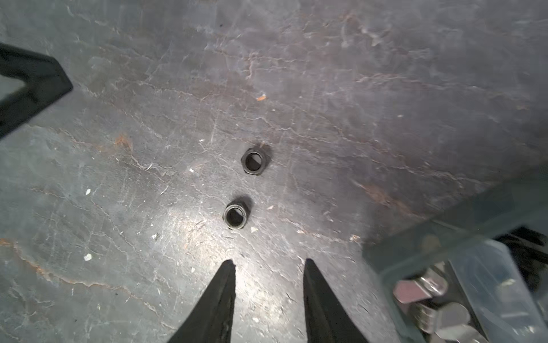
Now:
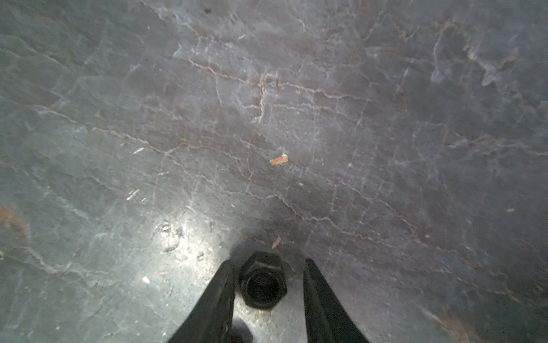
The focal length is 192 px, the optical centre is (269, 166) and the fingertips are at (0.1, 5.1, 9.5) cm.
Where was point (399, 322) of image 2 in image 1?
[338, 190]
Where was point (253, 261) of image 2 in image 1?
[248, 151]
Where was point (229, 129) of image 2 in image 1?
[234, 84]
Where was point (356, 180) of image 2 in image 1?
[305, 105]
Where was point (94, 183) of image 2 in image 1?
[165, 118]
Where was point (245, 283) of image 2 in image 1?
[243, 159]
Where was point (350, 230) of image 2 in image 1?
[303, 134]
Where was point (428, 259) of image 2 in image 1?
[352, 149]
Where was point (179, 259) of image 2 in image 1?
[209, 157]
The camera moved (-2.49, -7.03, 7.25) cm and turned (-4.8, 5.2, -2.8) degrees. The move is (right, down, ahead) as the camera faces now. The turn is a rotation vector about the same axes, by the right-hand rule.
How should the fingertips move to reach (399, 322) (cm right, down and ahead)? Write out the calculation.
In image 1: (338, 190)
Lens distortion: small
Without the rotation = (338, 190) rotated by (4.8, -5.2, 2.8) degrees = (318, 176)
Disparity in y = 176 - 322 = -146 px
Pixels from centre = 176 - 166 = 10 px
Depth = (focal length * move down - pixels from centre * move ahead) / disparity = (192 * (-7.03) - 10 * 7.25) / (-146) = (-1349.76 - 72.5) / (-146) = -1422.26 / (-146) = 9.7 cm
Right of the camera ~ 6.6 cm
Down from the camera ~ 7.4 cm
From the fingertips = (right, down, depth) - fingertips = (6.6, 7.4, 9.7) - (0.1, 5.1, 9.5) = (6.5, 2.3, 0.2) cm
Would closing now pinch that exact spot? no
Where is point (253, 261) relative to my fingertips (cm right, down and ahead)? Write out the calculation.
In image 1: (248, 151)
Lens distortion: small
Without the rotation = (248, 151) rotated by (4.8, -5.2, 2.8) degrees = (231, 133)
Disparity in y = 133 - 261 = -128 px
Pixels from centre = 133 - 166 = -33 px
Depth = (focal length * move down - pixels from centre * move ahead) / disparity = (192 * (-7.03) - (-33) * 7.25) / (-128) = (-1349.76 - (-239.25)) / (-128) = -1110.51 / (-128) = 8.7 cm
Right of the camera ~ -0.7 cm
Down from the camera ~ 4.0 cm
From the fingertips = (right, down, depth) - fingertips = (-0.7, 4.0, 8.7) - (0.1, 5.1, 9.5) = (-0.8, -1.1, -0.8) cm
Would closing now pinch that exact spot? maybe
